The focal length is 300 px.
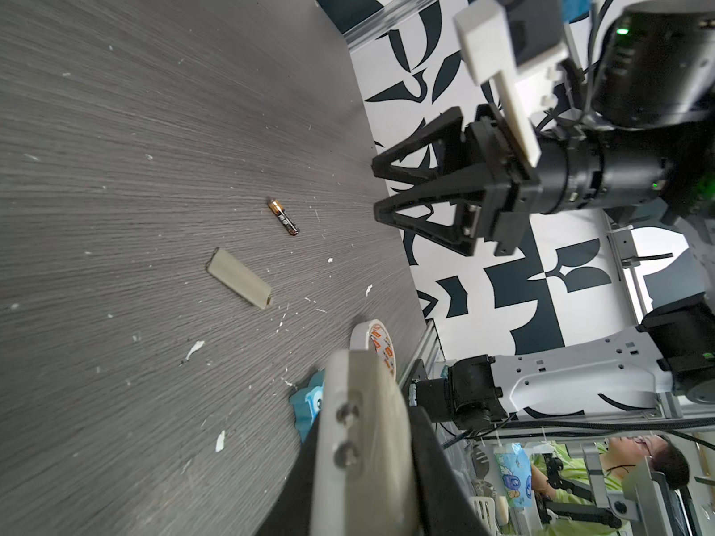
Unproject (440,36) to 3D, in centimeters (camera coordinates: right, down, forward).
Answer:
(20.2, -52.7, 70.2)

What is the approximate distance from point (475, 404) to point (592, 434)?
439mm

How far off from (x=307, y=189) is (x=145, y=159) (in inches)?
7.83

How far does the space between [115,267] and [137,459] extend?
0.098 meters

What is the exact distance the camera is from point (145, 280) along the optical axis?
7.43 inches

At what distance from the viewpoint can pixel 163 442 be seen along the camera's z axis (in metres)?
0.178

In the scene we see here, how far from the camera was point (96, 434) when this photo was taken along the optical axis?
0.505 ft

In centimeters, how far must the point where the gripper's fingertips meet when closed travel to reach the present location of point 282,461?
19.3

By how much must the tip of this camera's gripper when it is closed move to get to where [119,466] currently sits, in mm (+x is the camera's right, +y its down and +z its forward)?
(-122, 46, 63)

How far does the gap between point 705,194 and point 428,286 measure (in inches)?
24.26

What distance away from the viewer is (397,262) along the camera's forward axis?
2.162 ft

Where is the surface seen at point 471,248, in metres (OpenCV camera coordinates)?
(0.084, -0.014, 0.216)

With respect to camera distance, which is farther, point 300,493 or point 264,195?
point 264,195

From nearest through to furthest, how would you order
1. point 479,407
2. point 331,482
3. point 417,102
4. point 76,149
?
point 331,482 < point 76,149 < point 479,407 < point 417,102

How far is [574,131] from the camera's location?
0.200 m

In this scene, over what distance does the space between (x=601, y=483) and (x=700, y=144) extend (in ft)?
2.700

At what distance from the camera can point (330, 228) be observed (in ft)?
1.377

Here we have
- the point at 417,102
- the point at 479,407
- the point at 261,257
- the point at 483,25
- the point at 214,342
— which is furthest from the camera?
the point at 417,102

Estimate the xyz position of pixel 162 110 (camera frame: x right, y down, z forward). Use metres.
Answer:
(-0.145, -0.111, 0.226)

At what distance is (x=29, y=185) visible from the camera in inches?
5.95

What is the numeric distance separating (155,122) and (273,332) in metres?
0.178

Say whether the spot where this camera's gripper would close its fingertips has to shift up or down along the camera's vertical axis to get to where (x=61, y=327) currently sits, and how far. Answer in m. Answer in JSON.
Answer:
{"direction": "up", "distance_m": 0.021}

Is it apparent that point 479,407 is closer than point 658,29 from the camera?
No

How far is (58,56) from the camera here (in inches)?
6.81

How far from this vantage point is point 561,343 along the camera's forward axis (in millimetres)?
689

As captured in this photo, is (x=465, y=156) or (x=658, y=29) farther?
(x=465, y=156)

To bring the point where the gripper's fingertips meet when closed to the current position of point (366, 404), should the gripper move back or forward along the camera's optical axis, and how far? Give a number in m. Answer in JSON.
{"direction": "back", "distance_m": 0.028}
